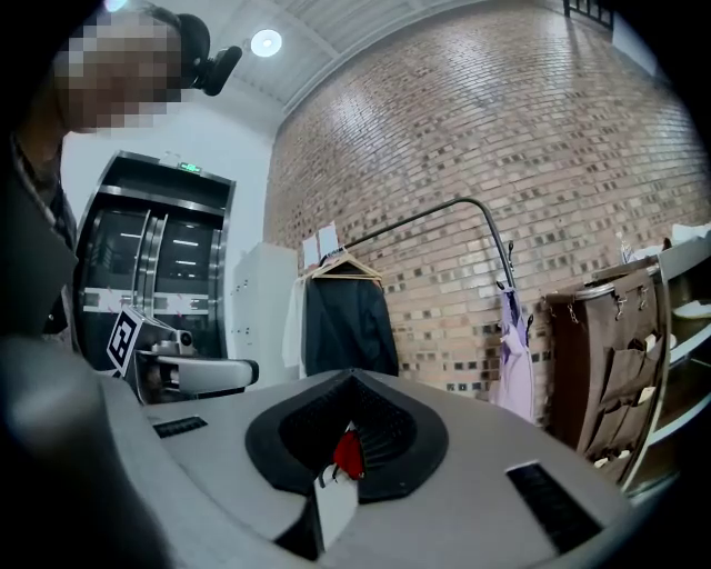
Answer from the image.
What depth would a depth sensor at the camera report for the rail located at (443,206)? Approx. 67.7 cm
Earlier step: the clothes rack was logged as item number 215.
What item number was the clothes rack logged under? The clothes rack was logged as item number 215.
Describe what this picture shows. A fisheye view over a grey gripper device shows a room with a brick wall, a clothes rack, a double glass door and a person with a blurred face at the upper left.
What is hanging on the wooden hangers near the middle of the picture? Dark clothing, with something white beside it
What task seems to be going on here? A gripper seems to be holding or handling a small red and white item, though the exact goal isn't clear.
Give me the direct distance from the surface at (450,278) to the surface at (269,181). Approx. 299.3 cm
